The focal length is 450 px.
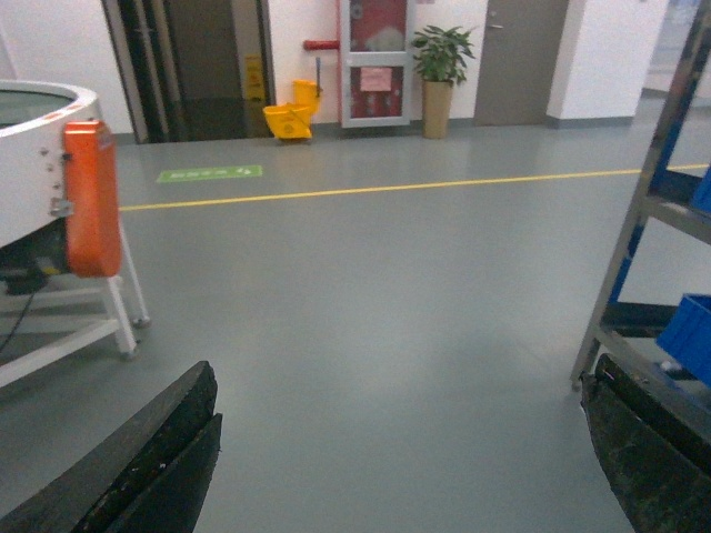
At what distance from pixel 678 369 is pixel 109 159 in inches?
65.53

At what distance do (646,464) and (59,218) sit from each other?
139.4 centimetres

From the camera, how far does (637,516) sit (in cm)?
8.5

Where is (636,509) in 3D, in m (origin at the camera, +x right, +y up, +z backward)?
(0.052, -0.044, -0.085)

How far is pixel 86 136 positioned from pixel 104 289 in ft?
1.588

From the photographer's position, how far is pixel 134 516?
7.2 cm

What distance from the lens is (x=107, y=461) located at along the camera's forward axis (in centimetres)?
7.0

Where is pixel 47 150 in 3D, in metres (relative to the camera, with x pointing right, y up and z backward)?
(-0.782, 0.313, -1.100)

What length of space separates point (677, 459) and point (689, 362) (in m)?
1.386

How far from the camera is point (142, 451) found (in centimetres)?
7.3

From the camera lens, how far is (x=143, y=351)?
1594mm

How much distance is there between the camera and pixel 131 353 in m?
1.543

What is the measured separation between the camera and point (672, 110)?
1.028 m

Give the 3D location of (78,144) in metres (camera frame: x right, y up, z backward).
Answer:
(-0.736, 0.341, -1.147)

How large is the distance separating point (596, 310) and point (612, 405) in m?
1.408

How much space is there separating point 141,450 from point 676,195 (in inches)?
53.80

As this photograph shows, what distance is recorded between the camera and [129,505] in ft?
0.235

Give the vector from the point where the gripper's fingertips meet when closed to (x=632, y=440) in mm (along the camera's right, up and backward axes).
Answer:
(42, -8, 16)

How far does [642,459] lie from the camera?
0.267ft
